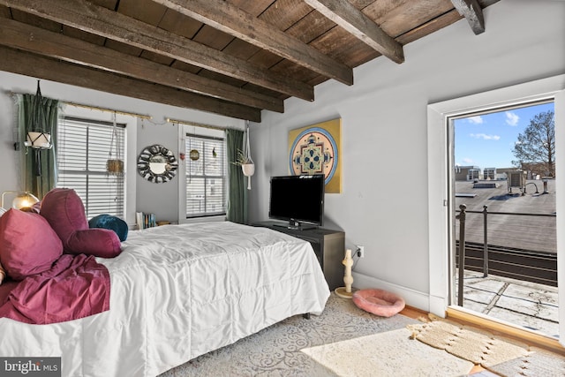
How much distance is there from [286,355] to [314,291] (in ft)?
1.84

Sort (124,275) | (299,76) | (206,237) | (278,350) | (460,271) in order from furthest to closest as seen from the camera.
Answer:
(299,76), (460,271), (206,237), (278,350), (124,275)

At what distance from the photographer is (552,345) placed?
6.04ft

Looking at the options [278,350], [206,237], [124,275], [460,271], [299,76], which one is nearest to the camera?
[124,275]

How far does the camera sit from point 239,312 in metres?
1.85

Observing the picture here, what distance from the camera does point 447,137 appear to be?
7.86 ft

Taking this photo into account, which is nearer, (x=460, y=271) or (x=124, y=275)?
(x=124, y=275)

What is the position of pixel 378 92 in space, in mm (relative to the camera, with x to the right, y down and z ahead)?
(1038, -1043, 2877)

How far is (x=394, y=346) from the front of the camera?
1926 millimetres

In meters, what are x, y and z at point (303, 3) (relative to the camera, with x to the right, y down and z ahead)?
(0.16, -1.41, 2.02)

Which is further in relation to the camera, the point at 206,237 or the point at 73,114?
the point at 73,114

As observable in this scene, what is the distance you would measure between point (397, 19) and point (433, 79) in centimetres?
62

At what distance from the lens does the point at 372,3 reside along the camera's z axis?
2014 millimetres

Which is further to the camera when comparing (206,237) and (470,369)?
(206,237)

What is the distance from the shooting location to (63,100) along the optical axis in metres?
3.09

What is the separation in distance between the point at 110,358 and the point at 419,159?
2732 millimetres

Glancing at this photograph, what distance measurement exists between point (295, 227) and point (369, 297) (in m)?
1.15

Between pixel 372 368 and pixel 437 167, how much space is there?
5.65 feet

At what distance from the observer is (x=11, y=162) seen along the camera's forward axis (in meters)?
2.83

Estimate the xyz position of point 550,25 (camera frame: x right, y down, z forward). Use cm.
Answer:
(185, -113, 183)

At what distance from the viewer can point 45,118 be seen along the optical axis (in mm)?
2930

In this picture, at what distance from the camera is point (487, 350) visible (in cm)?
185

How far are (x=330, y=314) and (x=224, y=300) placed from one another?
110 cm
